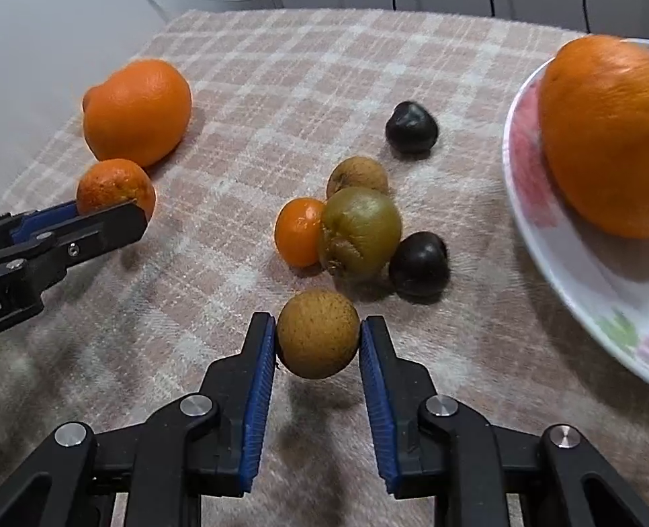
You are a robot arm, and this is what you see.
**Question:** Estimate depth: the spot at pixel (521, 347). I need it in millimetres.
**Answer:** 132mm

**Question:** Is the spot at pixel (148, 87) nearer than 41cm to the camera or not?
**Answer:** Yes

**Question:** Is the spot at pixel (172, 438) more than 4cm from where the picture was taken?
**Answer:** Yes

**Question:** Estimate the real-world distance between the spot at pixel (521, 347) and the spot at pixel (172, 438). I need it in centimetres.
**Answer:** 11.5cm

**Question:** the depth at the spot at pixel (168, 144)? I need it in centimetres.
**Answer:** 24.0cm

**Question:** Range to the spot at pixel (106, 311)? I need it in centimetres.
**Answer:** 19.2cm

